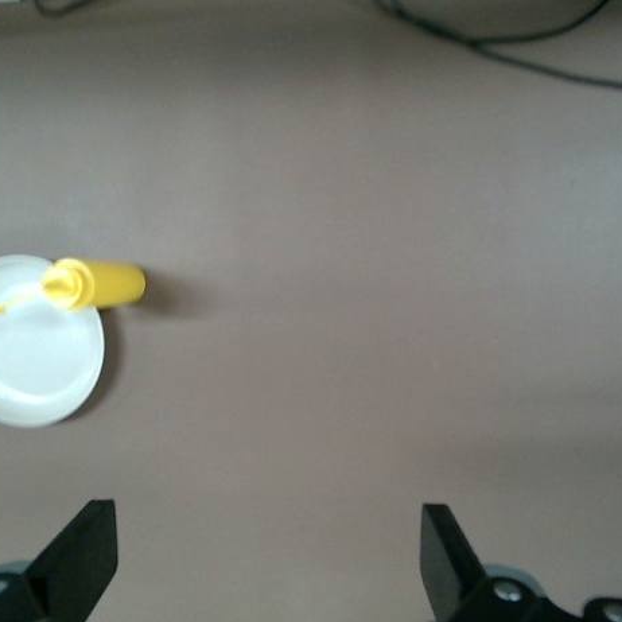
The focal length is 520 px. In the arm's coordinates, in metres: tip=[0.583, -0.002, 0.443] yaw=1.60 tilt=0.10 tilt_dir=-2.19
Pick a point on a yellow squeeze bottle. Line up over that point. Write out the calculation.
Yellow squeeze bottle: at (76, 283)
Where the gripper would land: (326, 355)
Gap right in the image ≈ -0.219 m
Gap up in the image ≈ 0.083 m
Image right, in the arm's axes = (cos(yaw), sin(yaw)) = (cos(1.60), sin(1.60)) = (-0.029, 1.000)
Image up, in the arm's axes = (-sin(yaw), cos(yaw)) = (-1.000, -0.029)
Move = gap right × image right + gap up × image up = -0.219 × (-0.029, 1.000) + 0.083 × (-1.000, -0.029) = (-0.077, -0.221) m
New position = tip + move = (0.583, -0.002) + (-0.077, -0.221) = (0.506, -0.223) m
Distance to move = √((-0.077)² + (-0.221)²) = 0.234 m
Lined up to begin with (within 0.02 m)? 0.234 ≥ 0.02, so no
